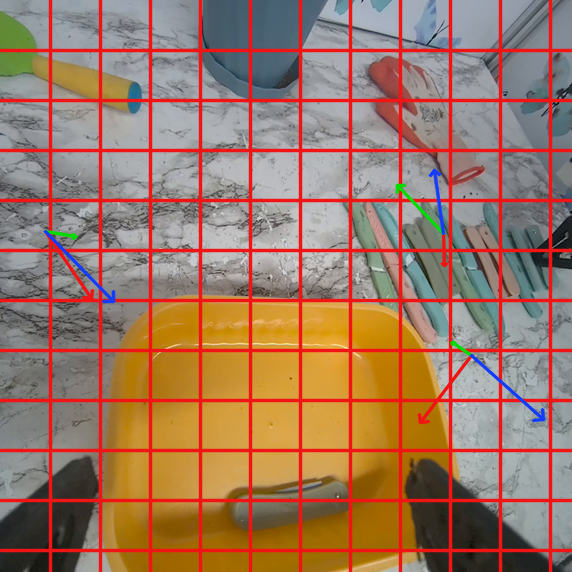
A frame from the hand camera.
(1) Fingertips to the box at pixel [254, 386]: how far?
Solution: Roughly 18.1 centimeters.
